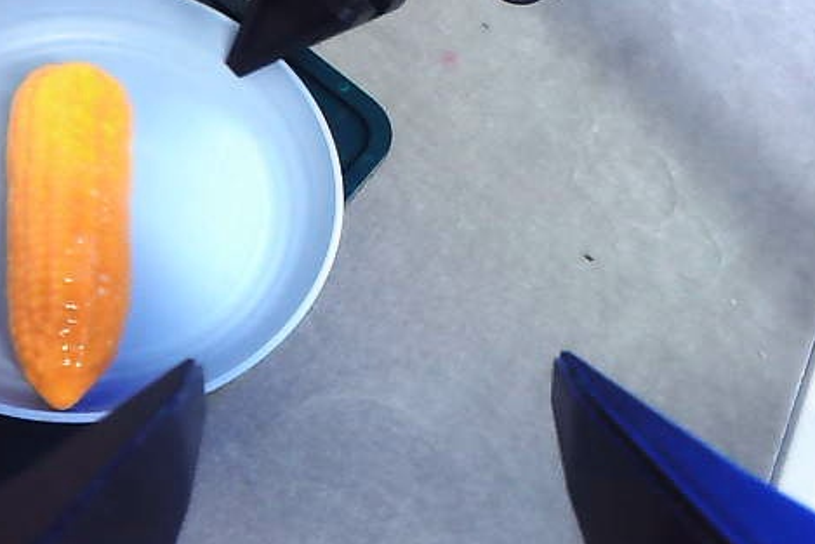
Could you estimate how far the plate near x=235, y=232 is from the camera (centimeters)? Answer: The depth is 35.9 cm.
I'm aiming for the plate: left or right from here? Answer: Looks like left.
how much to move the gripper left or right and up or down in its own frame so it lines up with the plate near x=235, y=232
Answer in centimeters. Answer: Move the gripper 6.8 cm left and 7.3 cm down.
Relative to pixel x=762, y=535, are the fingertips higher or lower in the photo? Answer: In the photo, the fingertips appear higher than pixel x=762, y=535.
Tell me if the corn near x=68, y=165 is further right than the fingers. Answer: nope
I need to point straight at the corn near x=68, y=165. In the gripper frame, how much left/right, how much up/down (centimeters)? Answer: To center the corn near x=68, y=165 on the tool axis, the gripper moves 12.3 cm left and 2.8 cm down.
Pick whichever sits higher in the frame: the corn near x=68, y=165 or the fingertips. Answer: In the frame, the corn near x=68, y=165 appears higher than the fingertips.
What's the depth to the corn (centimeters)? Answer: Roughly 30.8 cm.
